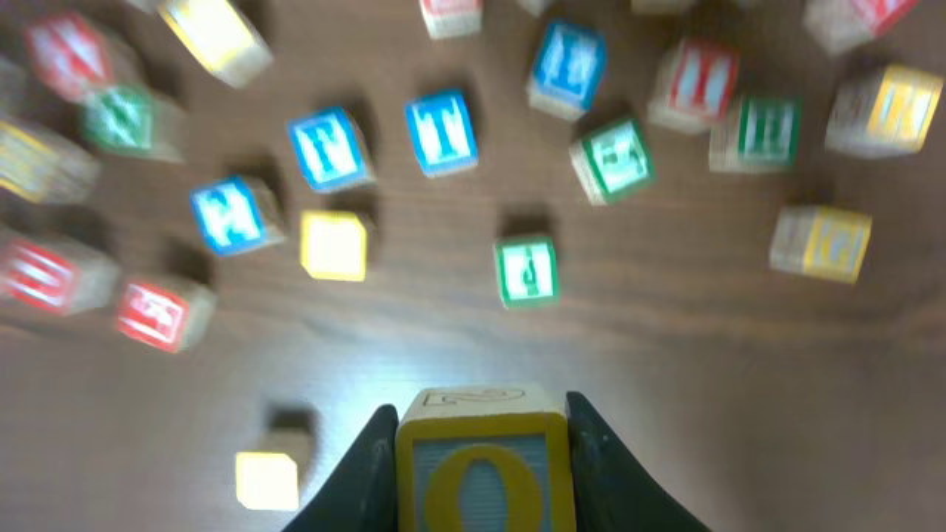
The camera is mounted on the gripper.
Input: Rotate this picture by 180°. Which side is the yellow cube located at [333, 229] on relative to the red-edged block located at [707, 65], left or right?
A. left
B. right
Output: B. right
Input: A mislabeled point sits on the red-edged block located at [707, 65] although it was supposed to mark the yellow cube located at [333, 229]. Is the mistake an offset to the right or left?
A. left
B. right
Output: B. right
